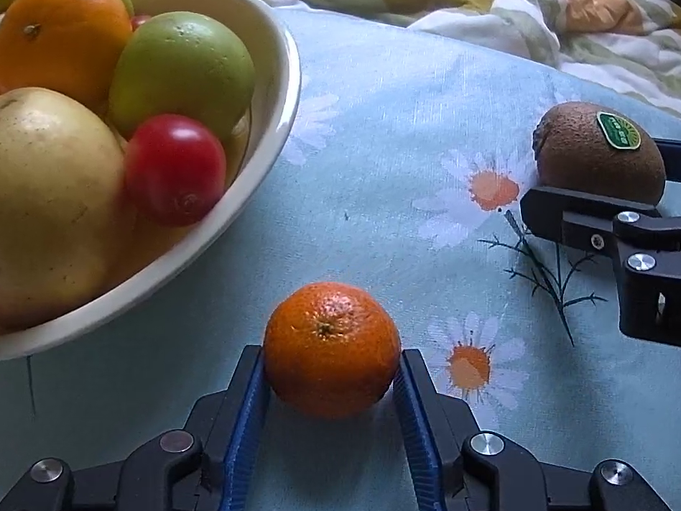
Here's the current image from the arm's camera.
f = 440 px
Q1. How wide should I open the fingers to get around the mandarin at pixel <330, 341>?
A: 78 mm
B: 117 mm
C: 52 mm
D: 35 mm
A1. D

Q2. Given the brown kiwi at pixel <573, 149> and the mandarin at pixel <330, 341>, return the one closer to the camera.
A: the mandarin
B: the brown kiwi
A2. A

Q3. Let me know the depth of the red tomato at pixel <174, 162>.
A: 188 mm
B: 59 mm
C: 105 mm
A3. C

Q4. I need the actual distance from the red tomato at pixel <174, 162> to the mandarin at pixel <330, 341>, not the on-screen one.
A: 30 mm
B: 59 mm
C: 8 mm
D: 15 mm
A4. B

